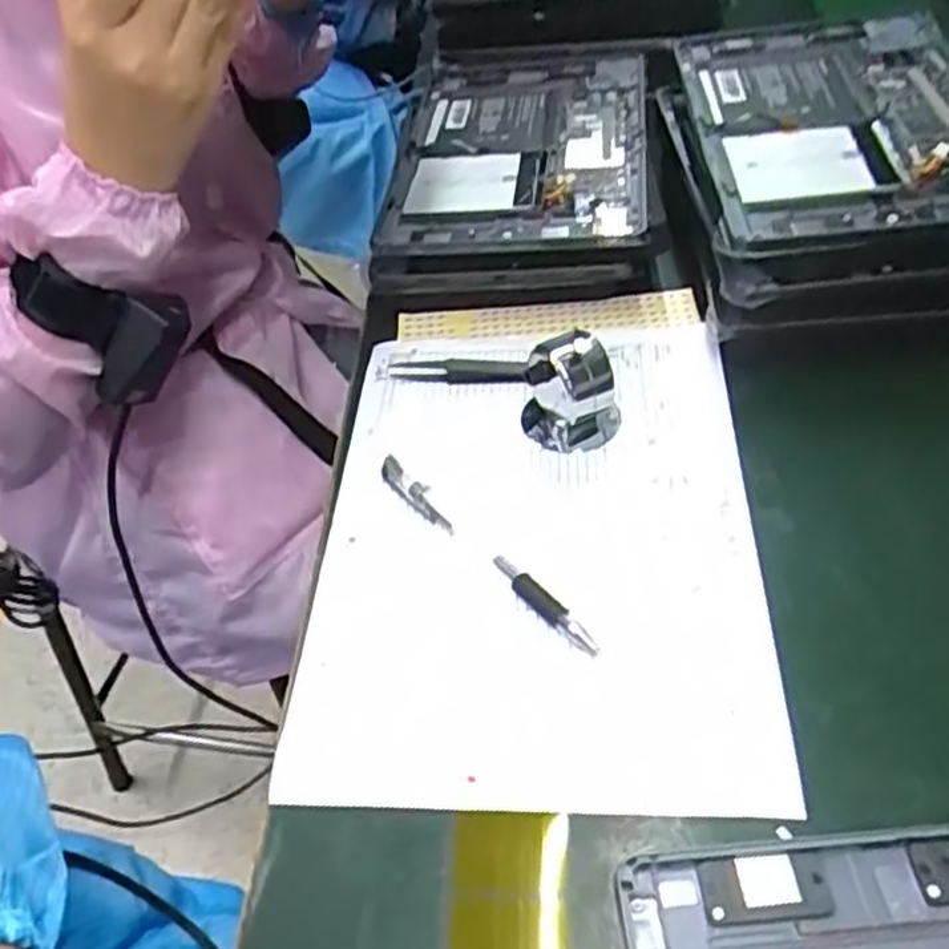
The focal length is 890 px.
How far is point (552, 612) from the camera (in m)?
0.405
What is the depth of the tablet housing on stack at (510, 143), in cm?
62.1
